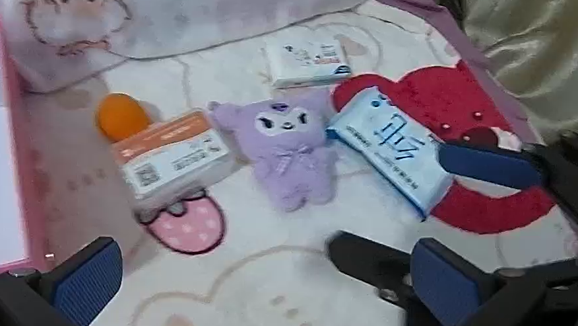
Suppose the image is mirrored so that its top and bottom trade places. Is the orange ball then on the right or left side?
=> Left
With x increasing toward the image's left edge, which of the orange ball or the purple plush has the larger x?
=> The orange ball
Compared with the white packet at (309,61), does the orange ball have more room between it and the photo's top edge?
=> Yes
